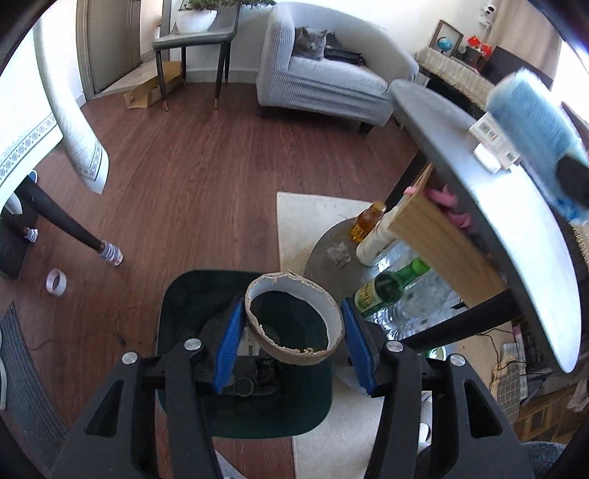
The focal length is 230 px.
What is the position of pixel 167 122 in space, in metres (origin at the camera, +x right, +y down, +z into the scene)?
(-0.622, -0.608, 0.883)

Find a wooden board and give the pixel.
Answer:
(442, 243)

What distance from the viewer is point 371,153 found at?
1.035 m

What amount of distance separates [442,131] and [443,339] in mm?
207

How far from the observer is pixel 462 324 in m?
0.163

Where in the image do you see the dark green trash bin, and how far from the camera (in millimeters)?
(177,313), 299 millimeters

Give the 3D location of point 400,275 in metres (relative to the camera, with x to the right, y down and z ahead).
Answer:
(0.187, 0.053, 0.357)

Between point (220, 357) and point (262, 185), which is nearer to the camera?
point (220, 357)

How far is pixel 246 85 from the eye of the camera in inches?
48.02

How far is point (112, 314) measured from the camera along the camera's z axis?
0.442 metres

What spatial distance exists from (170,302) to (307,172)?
71.2cm

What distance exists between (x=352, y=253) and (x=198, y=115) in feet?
3.281

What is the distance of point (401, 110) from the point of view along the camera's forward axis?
0.149 meters

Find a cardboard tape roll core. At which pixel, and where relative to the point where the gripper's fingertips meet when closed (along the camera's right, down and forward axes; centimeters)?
(295, 319), offset (0.5, 10.4, 27.4)

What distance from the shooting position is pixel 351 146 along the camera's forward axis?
3.364 feet

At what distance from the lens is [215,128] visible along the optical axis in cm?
90.0

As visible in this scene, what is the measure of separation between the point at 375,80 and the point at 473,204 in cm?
104.4

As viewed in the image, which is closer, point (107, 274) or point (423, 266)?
point (423, 266)

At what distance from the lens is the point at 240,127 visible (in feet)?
3.061

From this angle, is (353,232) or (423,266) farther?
(353,232)
